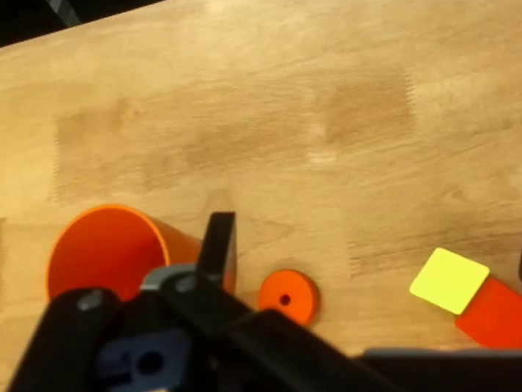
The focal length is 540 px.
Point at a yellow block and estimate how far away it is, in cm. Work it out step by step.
Pixel: (449, 281)
Opposite edges: (437, 305), (461, 255)
Apparent span = sqrt((461 - 437)**2 + (305 - 255)**2) = 55 px
Actual span ~ 2.9 cm
Distance = focal length * actual span / apparent span = 540 * 2.9 / 55 = 28.5 cm
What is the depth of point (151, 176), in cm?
38.4
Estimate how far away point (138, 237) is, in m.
0.337
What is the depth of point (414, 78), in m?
0.338
